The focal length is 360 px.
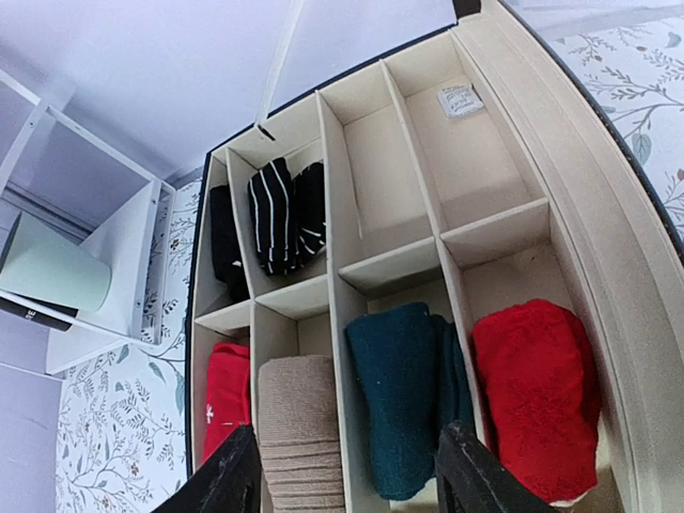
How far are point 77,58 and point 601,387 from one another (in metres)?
0.453

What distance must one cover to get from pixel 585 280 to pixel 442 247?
71mm

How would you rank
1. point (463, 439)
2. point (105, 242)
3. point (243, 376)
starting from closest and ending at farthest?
point (463, 439)
point (243, 376)
point (105, 242)

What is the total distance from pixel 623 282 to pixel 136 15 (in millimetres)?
369

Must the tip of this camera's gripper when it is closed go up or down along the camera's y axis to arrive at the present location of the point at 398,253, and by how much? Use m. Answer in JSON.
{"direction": "up", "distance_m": 0.052}

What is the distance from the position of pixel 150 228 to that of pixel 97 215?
25.6 centimetres

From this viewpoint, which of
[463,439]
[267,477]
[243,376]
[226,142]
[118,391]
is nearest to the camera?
[463,439]

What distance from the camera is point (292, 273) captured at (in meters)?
0.260

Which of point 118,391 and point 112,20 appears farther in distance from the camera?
point 118,391

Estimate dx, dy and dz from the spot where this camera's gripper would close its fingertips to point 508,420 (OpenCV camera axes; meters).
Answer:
(0.062, 0.012, 0.028)

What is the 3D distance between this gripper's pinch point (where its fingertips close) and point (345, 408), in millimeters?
64

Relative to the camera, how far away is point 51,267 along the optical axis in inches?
11.51

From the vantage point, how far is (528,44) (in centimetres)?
17.0

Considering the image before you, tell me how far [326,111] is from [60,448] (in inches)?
23.15

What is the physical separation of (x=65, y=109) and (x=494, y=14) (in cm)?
42.2

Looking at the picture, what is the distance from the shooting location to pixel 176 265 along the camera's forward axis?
0.362m

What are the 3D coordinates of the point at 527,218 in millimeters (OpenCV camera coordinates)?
(91, -17, 164)

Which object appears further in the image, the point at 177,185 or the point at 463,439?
the point at 177,185

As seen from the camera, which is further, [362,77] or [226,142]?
[226,142]

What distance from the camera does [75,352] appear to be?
361 mm

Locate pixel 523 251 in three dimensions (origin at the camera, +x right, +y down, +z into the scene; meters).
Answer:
(0.103, -0.001, 0.192)

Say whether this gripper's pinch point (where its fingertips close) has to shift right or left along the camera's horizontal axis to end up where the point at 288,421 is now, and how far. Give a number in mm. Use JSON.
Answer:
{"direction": "left", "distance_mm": 28}

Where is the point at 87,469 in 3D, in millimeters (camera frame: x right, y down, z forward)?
(-327, 275, 327)

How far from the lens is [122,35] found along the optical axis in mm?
238

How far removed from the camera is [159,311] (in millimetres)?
350

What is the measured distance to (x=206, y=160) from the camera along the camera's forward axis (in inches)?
12.46

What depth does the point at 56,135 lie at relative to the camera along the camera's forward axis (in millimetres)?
358
